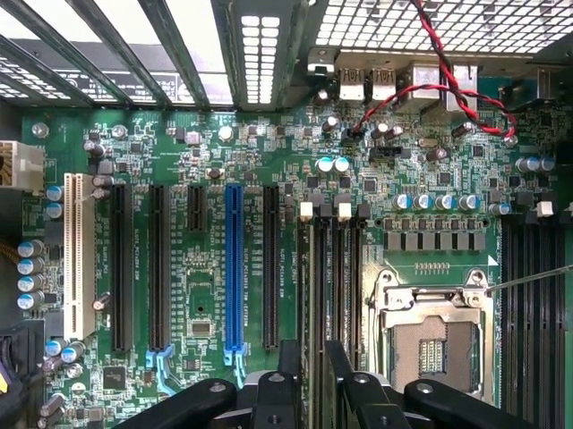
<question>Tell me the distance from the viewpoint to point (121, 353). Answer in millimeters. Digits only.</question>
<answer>195</answer>
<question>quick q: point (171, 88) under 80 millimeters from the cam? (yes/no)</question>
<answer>No.</answer>
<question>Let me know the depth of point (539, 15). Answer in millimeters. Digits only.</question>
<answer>142</answer>
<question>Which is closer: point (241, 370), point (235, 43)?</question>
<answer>point (235, 43)</answer>
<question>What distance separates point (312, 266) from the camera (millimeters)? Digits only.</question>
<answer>203</answer>
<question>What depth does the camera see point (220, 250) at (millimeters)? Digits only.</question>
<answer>200</answer>
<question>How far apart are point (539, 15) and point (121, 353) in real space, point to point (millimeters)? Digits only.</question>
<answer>256</answer>
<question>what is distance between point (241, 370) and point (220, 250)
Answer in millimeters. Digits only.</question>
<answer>66</answer>
